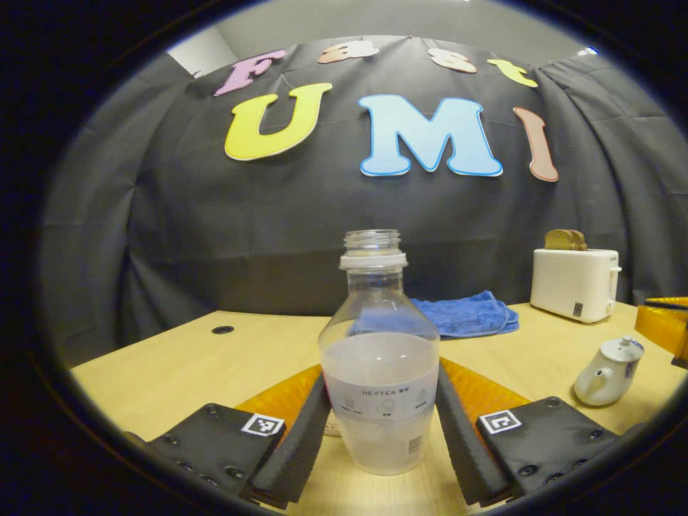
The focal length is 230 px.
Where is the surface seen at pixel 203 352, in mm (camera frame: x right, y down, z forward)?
(-294, 210, 365)

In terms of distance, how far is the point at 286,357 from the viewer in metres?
0.364

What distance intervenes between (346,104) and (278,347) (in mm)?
712

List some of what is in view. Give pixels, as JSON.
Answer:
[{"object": "pale wooden tabletop", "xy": [190, 358]}, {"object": "clear plastic water bottle", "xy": [380, 358]}, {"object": "small white ceramic teapot", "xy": [607, 373]}]

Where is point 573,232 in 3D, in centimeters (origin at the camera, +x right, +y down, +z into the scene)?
(51.6, -7.3, 31.9)

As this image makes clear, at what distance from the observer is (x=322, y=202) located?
0.538 meters

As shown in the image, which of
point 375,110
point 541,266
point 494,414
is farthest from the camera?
point 375,110

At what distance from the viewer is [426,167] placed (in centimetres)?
49.1

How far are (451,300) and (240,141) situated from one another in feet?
2.616

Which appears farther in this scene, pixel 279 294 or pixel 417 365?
pixel 279 294

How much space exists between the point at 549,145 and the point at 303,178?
2.626 ft

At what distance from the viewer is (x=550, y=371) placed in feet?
0.585

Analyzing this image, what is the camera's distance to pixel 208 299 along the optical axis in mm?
629

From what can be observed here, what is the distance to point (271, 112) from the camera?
55.6 centimetres

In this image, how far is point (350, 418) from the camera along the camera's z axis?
0.319 feet

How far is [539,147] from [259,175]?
2.808ft

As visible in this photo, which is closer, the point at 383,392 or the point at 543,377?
the point at 383,392

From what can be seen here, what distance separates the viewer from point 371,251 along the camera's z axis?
114mm
